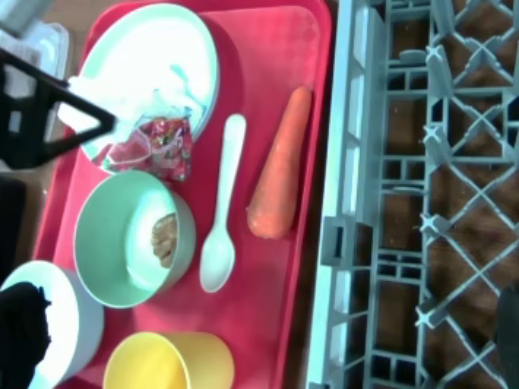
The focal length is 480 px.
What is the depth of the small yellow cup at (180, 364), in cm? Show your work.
Actual size ≈ 9.7 cm
Edge pixels: (107, 364), (233, 364)
Apparent size = 233 - 107 = 126 px
Distance = focal length · actual size / apparent size = 480 · 9.7 / 126 = 37.0 cm
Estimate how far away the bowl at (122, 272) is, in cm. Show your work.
Actual size ≈ 11.2 cm
Edge pixels: (90, 292), (170, 192)
Apparent size = √((170 - 90)² + (292 - 192)²) = 128 px
Distance = focal length · actual size / apparent size = 480 · 11.2 / 128 = 42.0 cm
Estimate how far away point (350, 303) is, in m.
0.32
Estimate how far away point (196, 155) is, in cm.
45.8
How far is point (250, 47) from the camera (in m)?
0.46
